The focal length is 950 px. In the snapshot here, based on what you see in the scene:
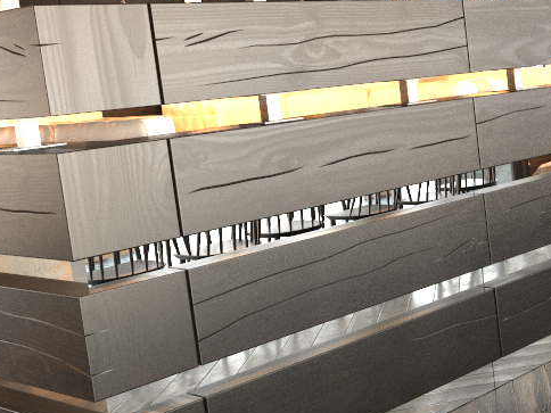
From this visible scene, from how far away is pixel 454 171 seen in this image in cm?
369

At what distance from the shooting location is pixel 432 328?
365 cm

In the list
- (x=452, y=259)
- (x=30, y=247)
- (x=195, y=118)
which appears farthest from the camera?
(x=195, y=118)

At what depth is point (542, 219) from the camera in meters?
3.98

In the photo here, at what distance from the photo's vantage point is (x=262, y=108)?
3.41 m

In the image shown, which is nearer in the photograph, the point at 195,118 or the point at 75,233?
the point at 75,233

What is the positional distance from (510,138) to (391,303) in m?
0.83

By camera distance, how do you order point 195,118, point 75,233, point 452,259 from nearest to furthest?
point 75,233
point 452,259
point 195,118

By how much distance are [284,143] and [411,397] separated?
106 centimetres

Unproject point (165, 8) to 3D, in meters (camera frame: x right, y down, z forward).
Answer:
(-0.30, -0.57, 3.05)

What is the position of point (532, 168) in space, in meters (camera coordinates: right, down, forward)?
(1.02, -0.15, 4.02)

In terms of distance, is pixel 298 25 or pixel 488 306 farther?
pixel 488 306

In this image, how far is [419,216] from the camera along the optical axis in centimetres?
360

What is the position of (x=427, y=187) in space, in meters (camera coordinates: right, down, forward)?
(0.53, -0.06, 3.69)

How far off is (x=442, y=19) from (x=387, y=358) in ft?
4.14

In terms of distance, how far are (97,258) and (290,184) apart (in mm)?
591

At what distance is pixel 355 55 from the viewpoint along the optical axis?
3419 millimetres

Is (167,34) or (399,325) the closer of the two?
(167,34)

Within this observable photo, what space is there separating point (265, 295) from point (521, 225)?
3.87ft

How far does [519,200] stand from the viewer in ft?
12.8

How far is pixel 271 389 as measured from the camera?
329 centimetres

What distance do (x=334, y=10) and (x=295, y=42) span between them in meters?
0.19

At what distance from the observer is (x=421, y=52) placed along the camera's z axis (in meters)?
3.58
